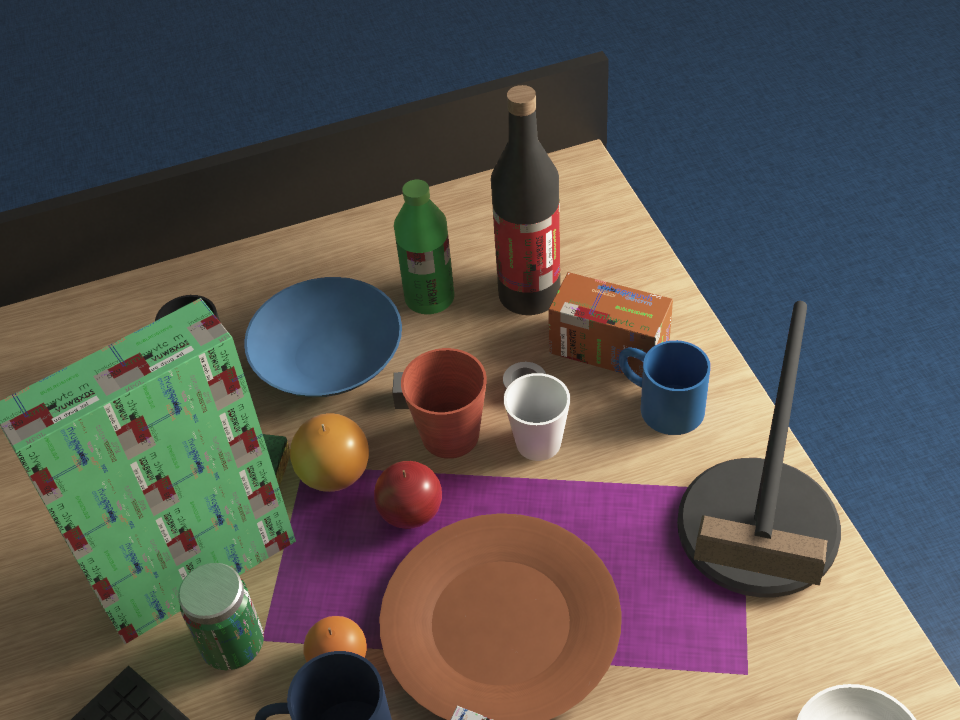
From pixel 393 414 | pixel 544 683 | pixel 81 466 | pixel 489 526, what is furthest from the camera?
pixel 393 414

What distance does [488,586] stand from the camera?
1.291 m

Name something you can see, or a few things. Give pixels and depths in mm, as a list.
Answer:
- bottle (423,251): 1462 mm
- mug (673,373): 1431 mm

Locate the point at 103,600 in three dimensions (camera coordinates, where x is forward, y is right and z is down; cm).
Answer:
(121.2, -35.8, 22.9)

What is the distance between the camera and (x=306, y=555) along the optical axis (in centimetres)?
133.2

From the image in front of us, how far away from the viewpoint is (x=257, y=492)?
1251 mm

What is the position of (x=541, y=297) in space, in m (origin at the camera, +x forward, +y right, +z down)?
(1.513, 0.073, -0.074)

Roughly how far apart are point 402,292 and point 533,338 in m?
0.180

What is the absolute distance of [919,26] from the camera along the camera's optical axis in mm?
3342

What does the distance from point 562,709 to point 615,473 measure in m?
0.286

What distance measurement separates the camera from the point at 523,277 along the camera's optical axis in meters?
1.484

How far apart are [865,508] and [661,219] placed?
86.2cm

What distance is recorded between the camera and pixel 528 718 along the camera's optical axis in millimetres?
1185

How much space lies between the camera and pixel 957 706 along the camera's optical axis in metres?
1.185

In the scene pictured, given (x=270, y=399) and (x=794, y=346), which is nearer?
(x=794, y=346)

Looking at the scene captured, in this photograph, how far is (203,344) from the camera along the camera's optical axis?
1091 mm

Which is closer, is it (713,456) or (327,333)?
(713,456)

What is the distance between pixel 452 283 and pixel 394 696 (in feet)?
1.719
